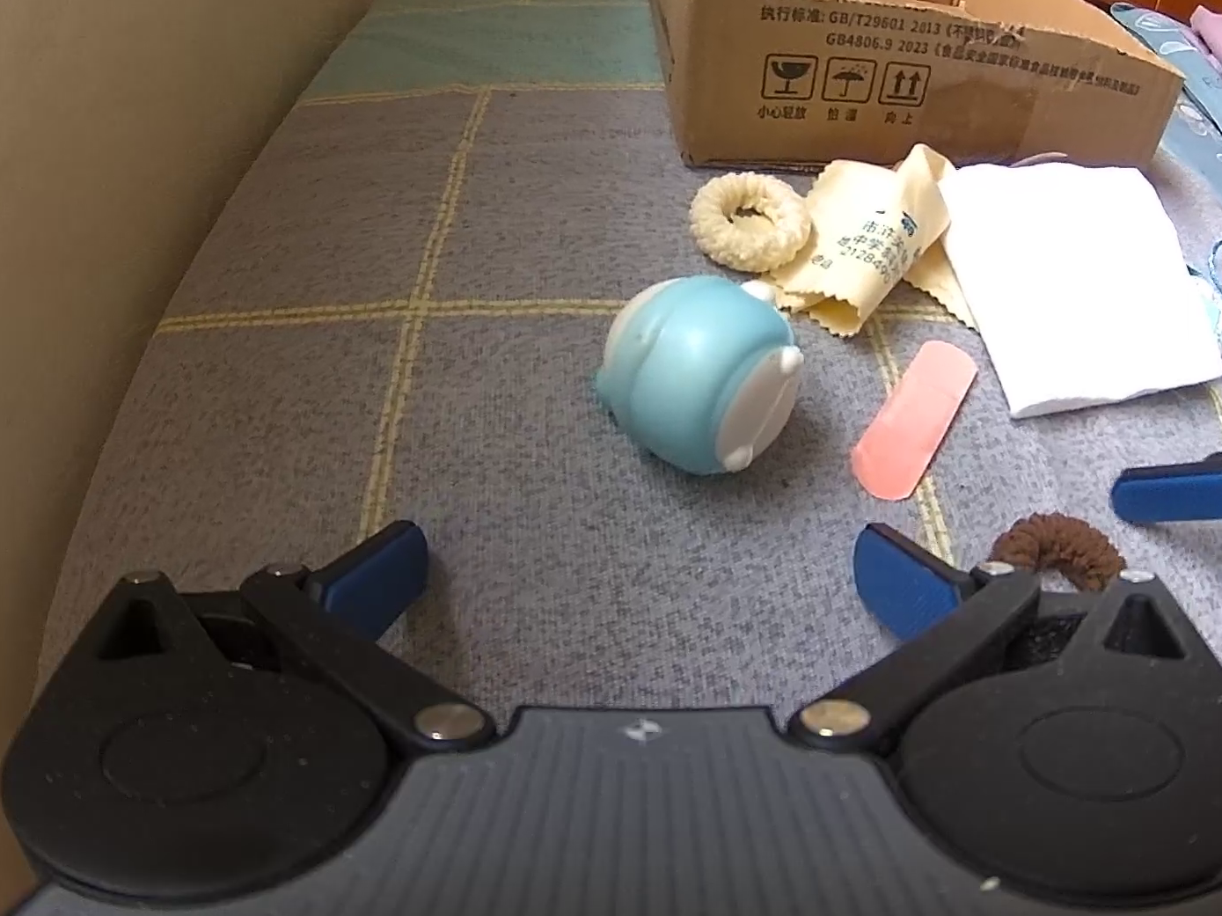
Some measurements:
Scanning the photo from top to bottom, which of the brown scrunchie at (1057,542) or the teal round toy would you reach last?
a. the brown scrunchie
b. the teal round toy

a.

Starting above the cream scrunchie at (764,240), does the gripper need to move right in the image to reach the brown scrunchie at (1057,542)?
a. no
b. yes

b.

When a scanner sweeps this picture from top to bottom, does it reach the brown scrunchie at (1057,542) earlier than the teal round toy?
a. yes
b. no

b.

If I nudge the cream scrunchie at (764,240) away from the brown scrunchie at (1057,542), which way does it travel in the photo, right or left?
a. left
b. right

a.

Using a camera frame where z increases straight out from the lens, is the z value of the cream scrunchie at (764,240) larger than that of the teal round toy?
a. yes
b. no

a.

If the two were slid sideways, each keeping its distance from the camera, until they overlapped in the picture, which of the cream scrunchie at (764,240) or the brown scrunchie at (1057,542) would be partly hidden?
a. the cream scrunchie
b. the brown scrunchie

a.

